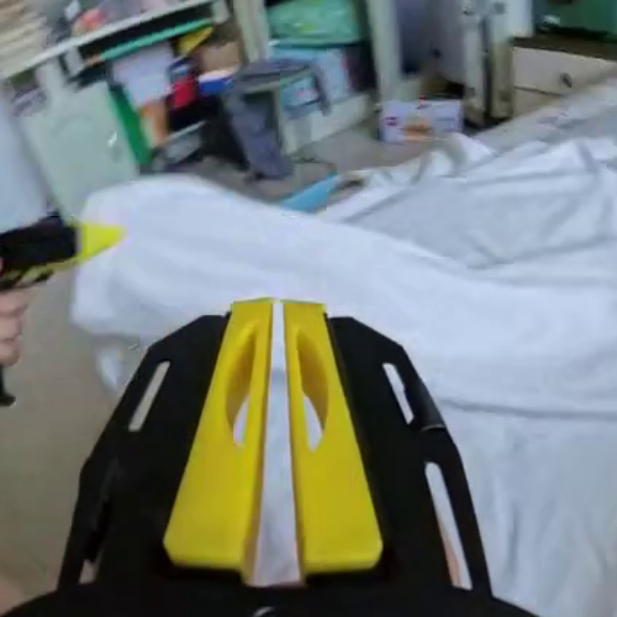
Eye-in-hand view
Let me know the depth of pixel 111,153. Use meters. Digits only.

2.147

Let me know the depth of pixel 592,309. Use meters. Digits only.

0.365

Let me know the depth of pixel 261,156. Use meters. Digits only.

2.277

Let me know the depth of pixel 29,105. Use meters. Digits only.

1.885

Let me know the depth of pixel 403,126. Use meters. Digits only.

2.397

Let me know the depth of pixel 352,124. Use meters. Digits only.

2.854

